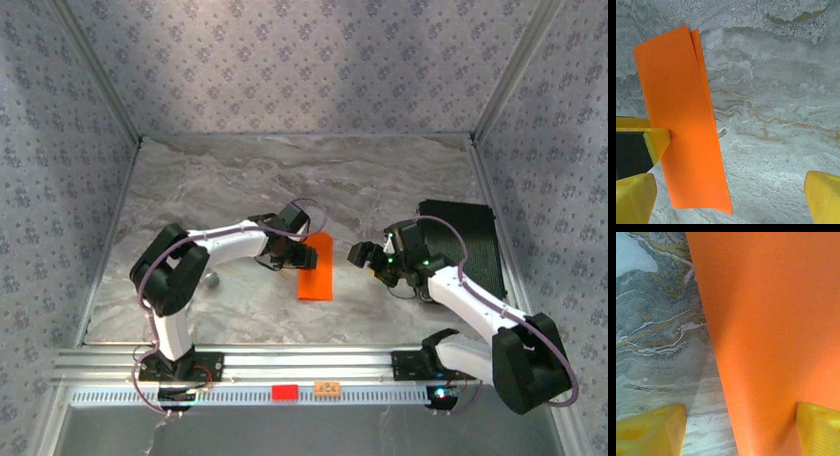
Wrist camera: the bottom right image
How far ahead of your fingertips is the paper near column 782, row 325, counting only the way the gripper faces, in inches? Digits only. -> 0.7
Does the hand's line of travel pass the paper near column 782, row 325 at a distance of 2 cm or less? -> No.
